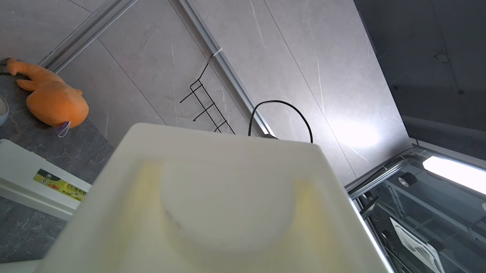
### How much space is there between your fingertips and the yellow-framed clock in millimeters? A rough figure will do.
yellow-framed clock not visible

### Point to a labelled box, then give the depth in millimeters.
[17, 175], 339 mm

